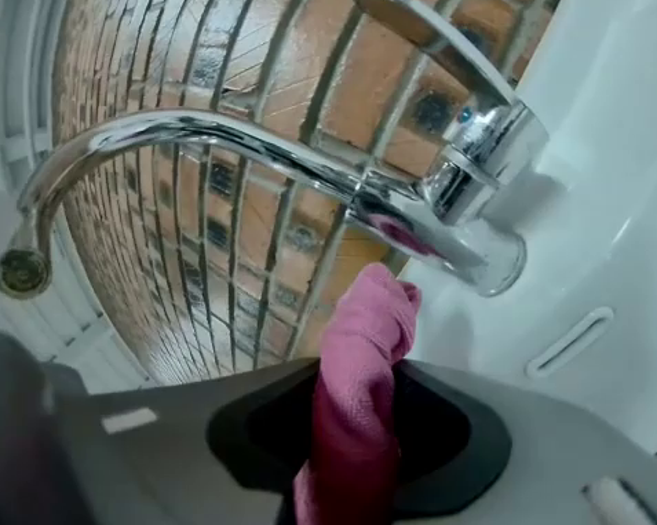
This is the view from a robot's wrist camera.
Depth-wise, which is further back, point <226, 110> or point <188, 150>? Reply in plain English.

Between point <226, 110> and point <188, 150>, the object deeper in the scene is point <188, 150>.

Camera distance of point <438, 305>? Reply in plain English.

The camera sees point <438, 305> at a depth of 15.3 cm.

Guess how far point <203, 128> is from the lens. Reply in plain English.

Measured from the camera, point <203, 128> is 10.9 cm away.

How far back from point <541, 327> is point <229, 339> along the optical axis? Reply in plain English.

From the camera, point <229, 339> is more distant than point <541, 327> by 35.2 cm.

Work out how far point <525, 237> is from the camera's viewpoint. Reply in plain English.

From the lens, point <525, 237> is about 8.9 cm away.

